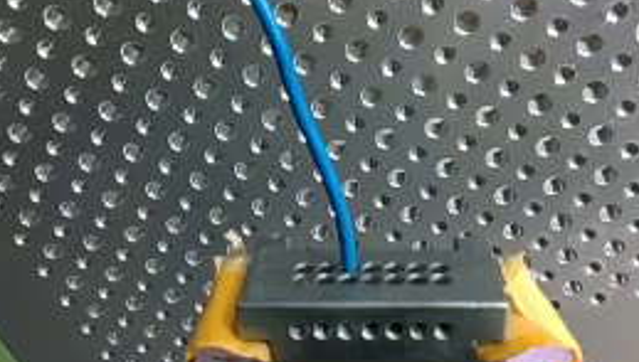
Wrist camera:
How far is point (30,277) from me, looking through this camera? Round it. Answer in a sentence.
I'd estimate 35 cm.
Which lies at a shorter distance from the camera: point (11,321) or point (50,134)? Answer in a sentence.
Point (50,134) is nearer the lens.
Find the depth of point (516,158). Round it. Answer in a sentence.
The depth is 29 cm.
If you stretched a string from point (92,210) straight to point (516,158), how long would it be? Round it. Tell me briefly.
Around 18 cm, point to point.
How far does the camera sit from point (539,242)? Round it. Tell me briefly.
About 32 cm.
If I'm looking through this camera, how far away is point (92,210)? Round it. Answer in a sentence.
It's 33 cm away.
